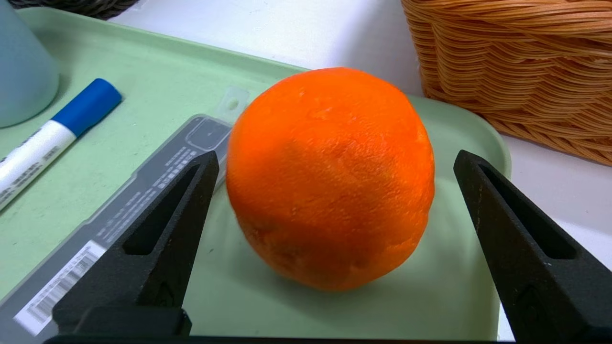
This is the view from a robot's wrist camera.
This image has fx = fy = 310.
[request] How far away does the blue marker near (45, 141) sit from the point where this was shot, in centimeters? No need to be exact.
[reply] approximately 17cm
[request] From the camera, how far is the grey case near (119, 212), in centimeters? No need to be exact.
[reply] approximately 14cm
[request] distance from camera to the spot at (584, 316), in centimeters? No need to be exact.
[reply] approximately 6cm
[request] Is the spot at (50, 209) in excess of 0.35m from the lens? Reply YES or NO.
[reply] NO
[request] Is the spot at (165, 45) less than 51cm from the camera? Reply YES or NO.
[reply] YES
